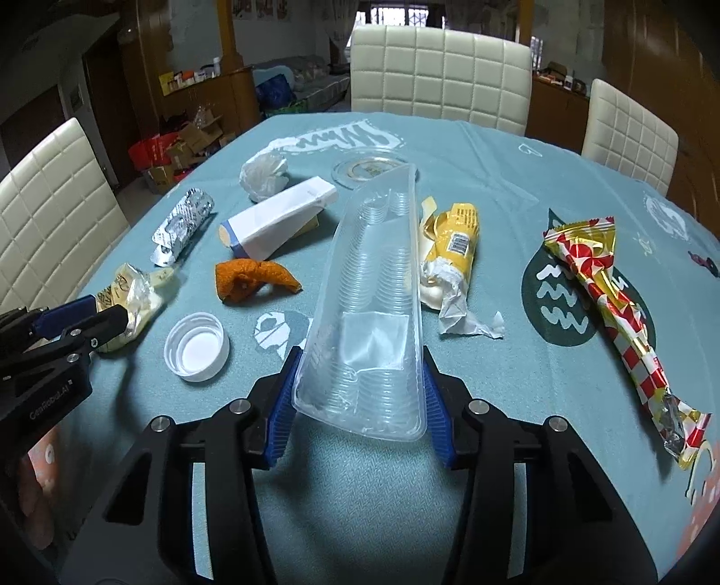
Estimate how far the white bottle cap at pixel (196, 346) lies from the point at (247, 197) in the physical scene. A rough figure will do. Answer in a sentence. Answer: It comes to 16 cm.
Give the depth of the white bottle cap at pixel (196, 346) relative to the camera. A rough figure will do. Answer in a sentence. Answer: I'd say 14 cm.
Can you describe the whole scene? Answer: A gripper with blue pads holds a clear plastic tray over a table covered with a blue patterned cloth. Scattered on the table are crumpled wrappers, a small box, a white cap and other bits of litter. Cream quilted chairs stand around the table, with a cluttered room behind them.
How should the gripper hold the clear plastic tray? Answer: Gently by its sides, without crushing it
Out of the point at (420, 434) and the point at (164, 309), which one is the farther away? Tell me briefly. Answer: Probably the point at (164, 309).
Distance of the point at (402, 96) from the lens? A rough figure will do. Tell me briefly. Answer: Depth: 48 cm.
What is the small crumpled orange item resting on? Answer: The blue tablecloth
